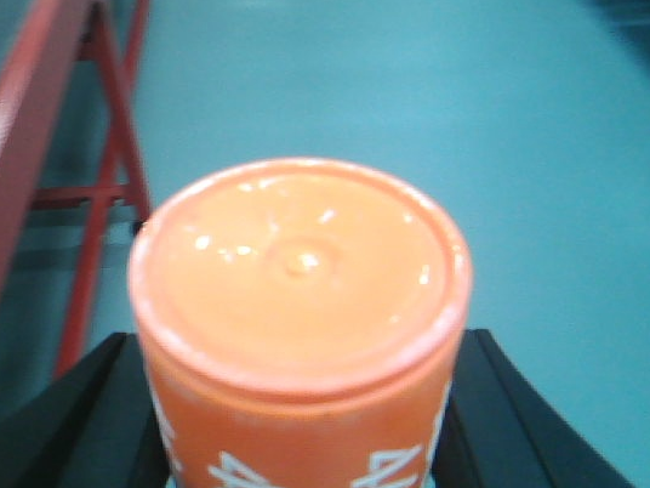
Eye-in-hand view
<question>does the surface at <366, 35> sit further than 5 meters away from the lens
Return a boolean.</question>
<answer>false</answer>
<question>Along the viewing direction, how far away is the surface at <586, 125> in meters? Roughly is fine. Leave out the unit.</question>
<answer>1.9</answer>
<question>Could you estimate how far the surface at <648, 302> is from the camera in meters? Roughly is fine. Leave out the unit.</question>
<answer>1.5</answer>
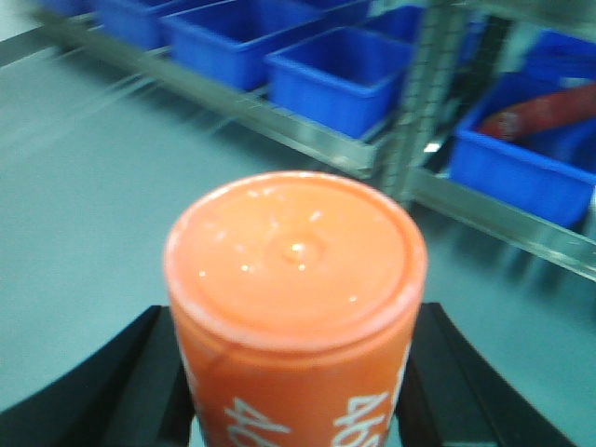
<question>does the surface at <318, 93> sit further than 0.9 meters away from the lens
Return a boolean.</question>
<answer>true</answer>
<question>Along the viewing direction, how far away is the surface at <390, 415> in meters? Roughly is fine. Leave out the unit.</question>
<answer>0.1</answer>
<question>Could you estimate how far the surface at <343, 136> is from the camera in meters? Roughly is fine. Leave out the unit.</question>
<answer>1.3</answer>
